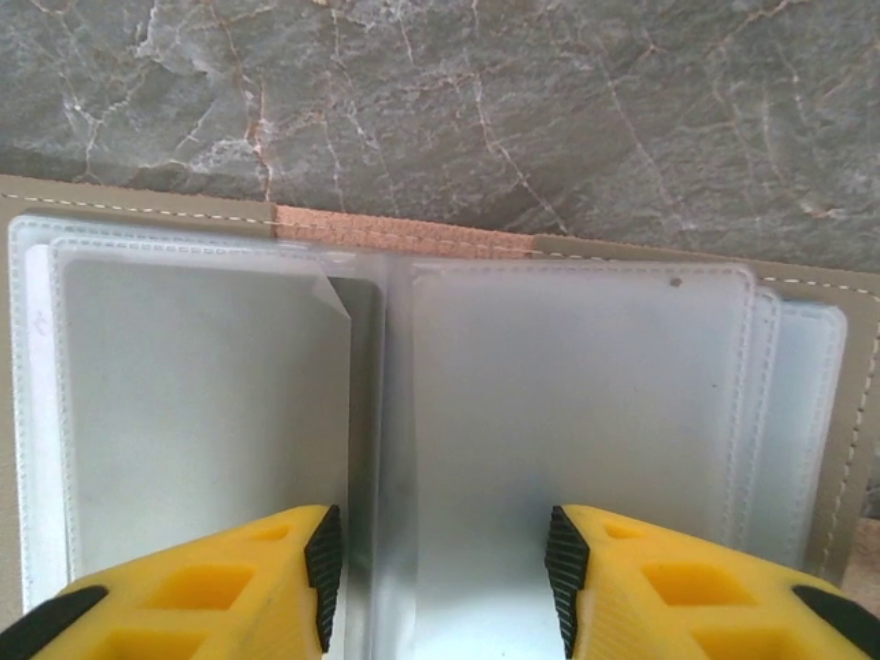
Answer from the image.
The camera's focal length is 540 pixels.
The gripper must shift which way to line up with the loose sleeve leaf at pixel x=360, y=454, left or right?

left

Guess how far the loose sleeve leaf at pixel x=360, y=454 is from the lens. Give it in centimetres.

9.1 centimetres

